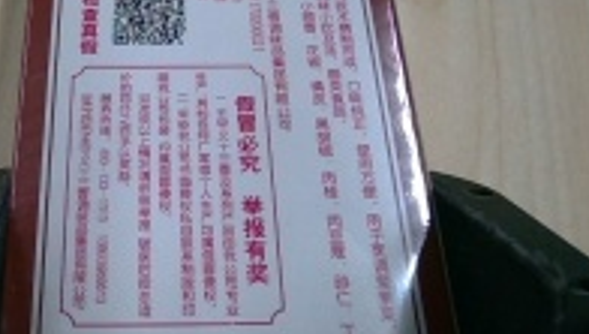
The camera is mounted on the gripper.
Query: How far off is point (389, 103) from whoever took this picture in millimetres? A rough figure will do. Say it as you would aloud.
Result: Ninety millimetres
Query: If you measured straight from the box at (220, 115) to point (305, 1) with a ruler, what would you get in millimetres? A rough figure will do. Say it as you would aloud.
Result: Twenty-two millimetres
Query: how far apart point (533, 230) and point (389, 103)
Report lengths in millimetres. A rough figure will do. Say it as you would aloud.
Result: Twenty-three millimetres
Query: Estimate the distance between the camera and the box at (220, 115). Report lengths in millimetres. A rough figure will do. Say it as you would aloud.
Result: Eighty-four millimetres
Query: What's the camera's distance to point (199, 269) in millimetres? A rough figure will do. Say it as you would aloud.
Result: Seventy-five millimetres
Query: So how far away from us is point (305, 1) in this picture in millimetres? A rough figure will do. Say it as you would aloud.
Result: Ninety-four millimetres
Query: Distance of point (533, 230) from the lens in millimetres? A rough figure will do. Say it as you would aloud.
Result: Eighty millimetres
